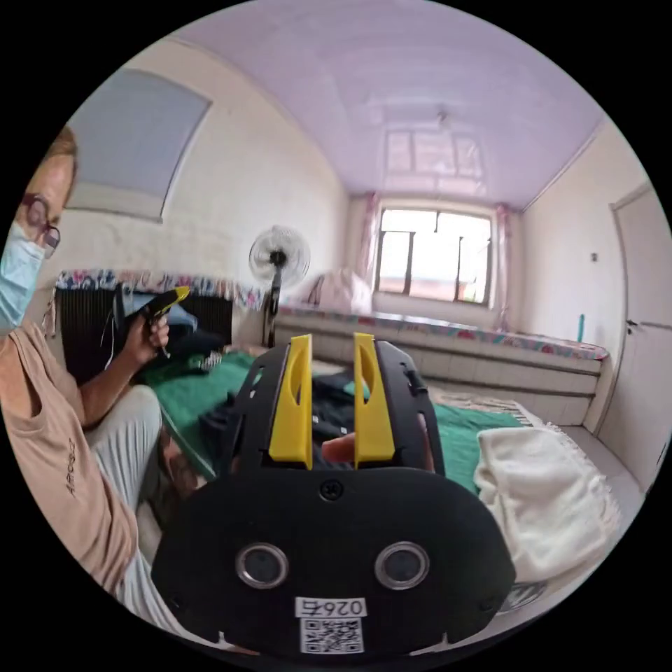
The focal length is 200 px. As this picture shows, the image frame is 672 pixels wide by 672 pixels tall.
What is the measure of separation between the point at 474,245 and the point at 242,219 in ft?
12.760

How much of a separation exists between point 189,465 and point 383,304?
12.279 ft

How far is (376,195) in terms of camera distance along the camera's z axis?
10.932 ft

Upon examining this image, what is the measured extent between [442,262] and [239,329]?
359.6 cm

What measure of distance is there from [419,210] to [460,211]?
82.9 centimetres

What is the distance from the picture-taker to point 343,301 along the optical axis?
8.997 ft

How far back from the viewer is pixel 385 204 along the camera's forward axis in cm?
343.4

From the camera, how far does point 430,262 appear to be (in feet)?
11.017

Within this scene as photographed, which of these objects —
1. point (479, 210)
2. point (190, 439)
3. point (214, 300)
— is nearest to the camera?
point (190, 439)

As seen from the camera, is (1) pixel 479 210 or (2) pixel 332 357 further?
(1) pixel 479 210

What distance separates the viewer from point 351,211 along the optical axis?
3.626 meters

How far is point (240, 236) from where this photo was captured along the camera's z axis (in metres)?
1.715

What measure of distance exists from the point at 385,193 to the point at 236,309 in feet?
12.254

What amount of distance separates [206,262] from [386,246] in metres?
3.250

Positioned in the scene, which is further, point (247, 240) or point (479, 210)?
point (479, 210)

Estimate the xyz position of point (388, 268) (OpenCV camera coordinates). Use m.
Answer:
(1.014, -1.421, 3.643)

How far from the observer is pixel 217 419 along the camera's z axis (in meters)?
0.494

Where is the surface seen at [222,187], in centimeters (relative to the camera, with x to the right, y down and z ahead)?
(-111.4, -147.4, 136.3)

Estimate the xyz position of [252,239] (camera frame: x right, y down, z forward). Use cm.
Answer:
(-91.9, -109.5, 184.4)

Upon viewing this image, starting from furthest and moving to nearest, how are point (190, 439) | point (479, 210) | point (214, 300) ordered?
point (479, 210)
point (214, 300)
point (190, 439)

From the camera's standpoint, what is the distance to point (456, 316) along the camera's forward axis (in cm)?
324.2

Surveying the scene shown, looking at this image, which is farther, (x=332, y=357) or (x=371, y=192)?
(x=371, y=192)

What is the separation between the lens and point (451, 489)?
0.135 feet
